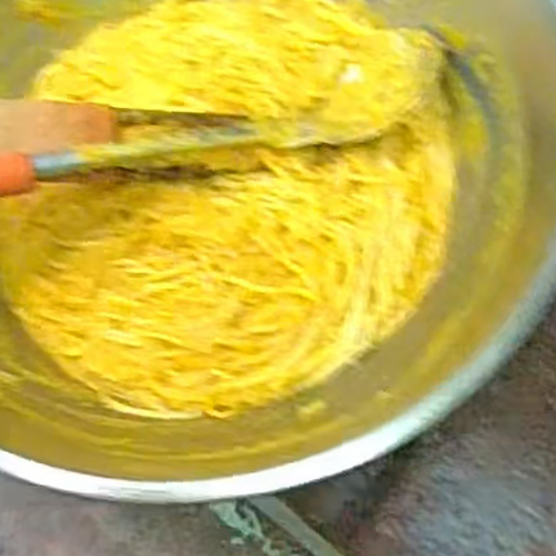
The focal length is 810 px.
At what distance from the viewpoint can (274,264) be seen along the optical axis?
53.6 cm

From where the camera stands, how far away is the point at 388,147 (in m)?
0.584

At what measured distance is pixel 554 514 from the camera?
1.888 ft

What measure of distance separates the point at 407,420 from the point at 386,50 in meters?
0.294

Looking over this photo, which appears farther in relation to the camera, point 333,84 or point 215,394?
point 333,84

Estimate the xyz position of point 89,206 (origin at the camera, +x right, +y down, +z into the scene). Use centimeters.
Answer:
(-13.1, -5.0, 56.2)

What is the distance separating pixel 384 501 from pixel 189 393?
16.8 cm

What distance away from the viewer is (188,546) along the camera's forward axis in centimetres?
116.2

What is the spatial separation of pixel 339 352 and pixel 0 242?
25.2 centimetres

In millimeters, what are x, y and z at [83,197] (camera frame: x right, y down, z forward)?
(-136, -56, 563)

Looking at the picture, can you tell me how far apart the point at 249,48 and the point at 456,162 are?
17.4 centimetres

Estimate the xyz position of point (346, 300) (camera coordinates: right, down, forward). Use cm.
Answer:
(4.5, 1.4, 53.5)

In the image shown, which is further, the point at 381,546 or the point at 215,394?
the point at 381,546

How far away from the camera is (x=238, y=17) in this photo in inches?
24.52

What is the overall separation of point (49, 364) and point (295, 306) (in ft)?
0.556

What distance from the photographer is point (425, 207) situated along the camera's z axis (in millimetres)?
558

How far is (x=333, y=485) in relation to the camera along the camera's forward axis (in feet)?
1.964

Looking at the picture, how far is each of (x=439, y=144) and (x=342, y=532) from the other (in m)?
0.286

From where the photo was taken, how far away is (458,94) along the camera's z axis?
0.568 meters

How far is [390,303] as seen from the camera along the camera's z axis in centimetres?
54.1
